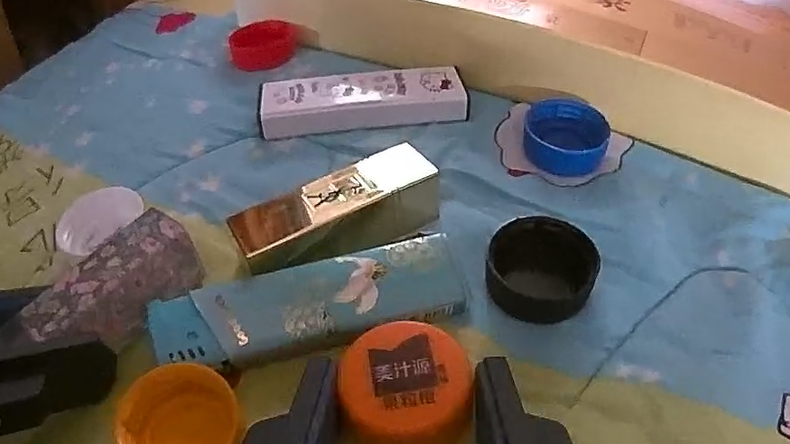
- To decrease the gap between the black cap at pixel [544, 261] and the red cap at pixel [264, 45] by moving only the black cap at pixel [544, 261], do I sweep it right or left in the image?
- left
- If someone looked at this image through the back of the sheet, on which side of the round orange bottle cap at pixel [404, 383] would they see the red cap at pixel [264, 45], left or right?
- right
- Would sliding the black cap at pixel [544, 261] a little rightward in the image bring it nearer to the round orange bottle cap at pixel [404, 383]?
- no
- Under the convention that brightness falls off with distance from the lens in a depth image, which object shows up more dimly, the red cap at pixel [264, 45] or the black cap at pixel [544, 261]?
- the red cap
